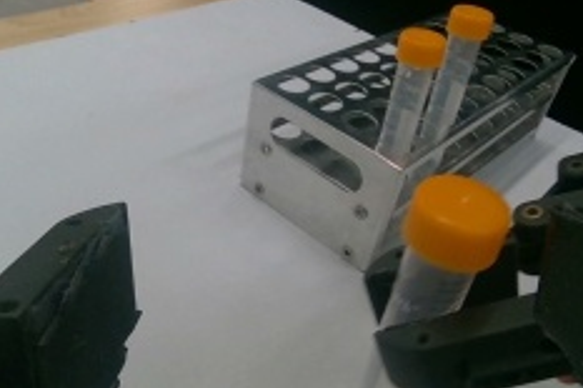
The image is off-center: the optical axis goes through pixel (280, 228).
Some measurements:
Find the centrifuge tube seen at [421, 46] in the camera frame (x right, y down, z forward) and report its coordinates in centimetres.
(6.2, -7.9, 23.7)
